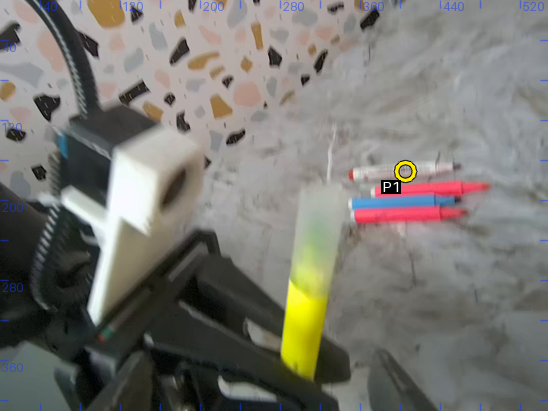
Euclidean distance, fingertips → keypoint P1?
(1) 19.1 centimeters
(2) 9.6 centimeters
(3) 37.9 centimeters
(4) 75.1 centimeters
(3) 37.9 centimeters
